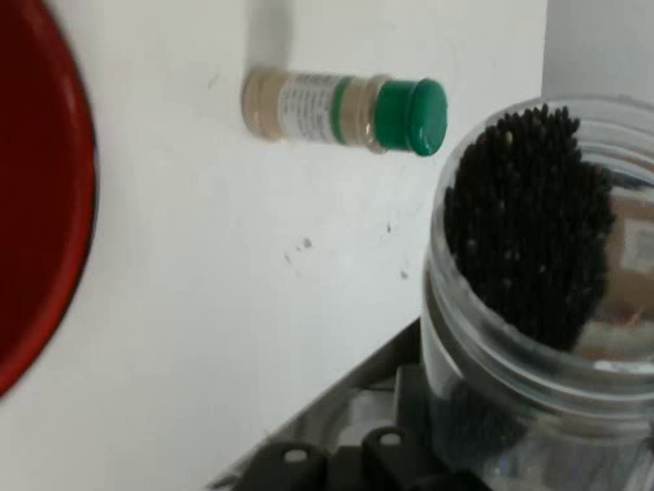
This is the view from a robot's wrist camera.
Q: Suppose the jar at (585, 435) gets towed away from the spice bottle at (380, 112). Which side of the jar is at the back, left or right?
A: left
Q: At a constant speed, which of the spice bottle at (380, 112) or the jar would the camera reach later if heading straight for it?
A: the spice bottle
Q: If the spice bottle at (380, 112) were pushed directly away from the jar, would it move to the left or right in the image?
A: left
